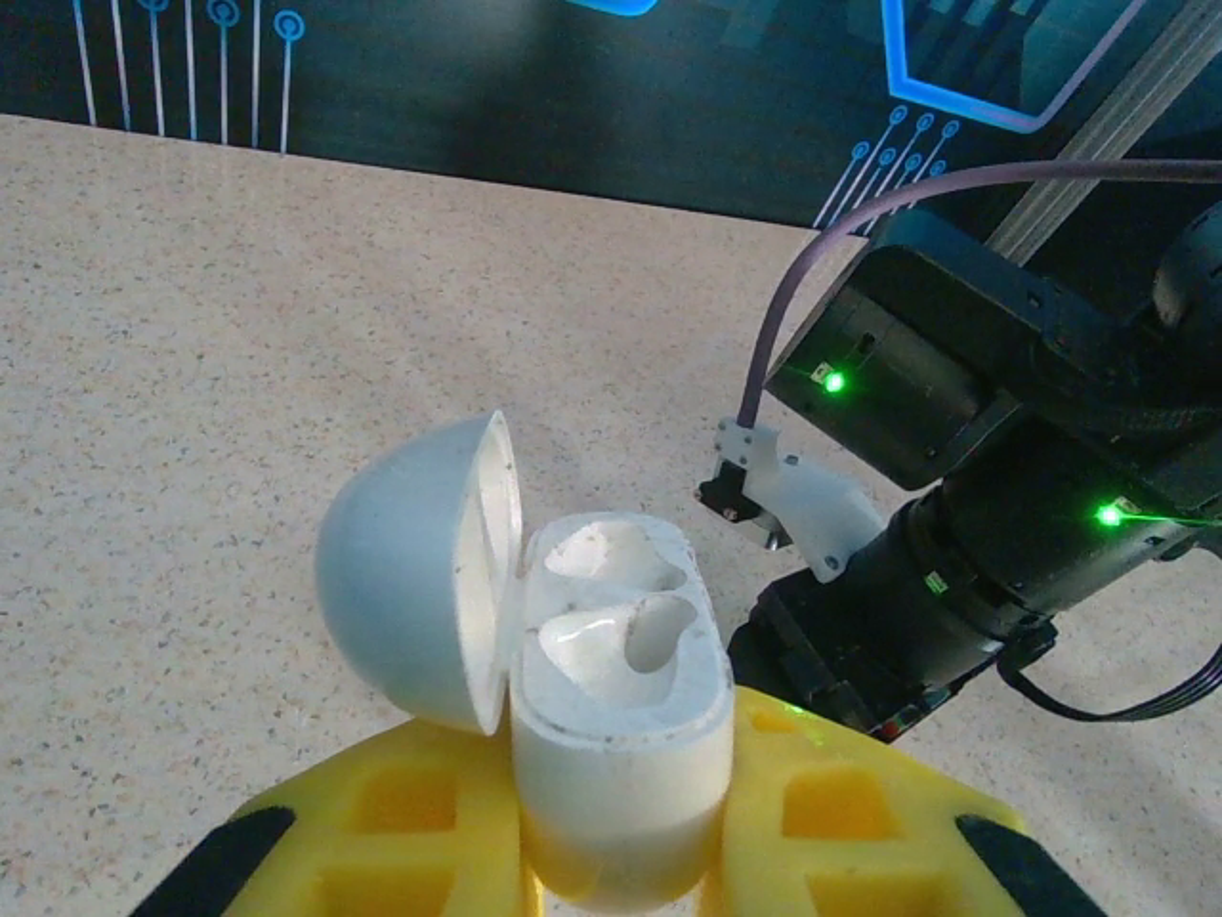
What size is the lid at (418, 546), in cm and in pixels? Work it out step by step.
True size ≈ 2.7 cm
Endpoints: (416, 438), (423, 717)
Size in pixels = sqrt((423 - 416)^2 + (717 - 438)^2) = 279 px
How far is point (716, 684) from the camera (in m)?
0.06
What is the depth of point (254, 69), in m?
0.47
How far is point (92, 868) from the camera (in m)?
0.24
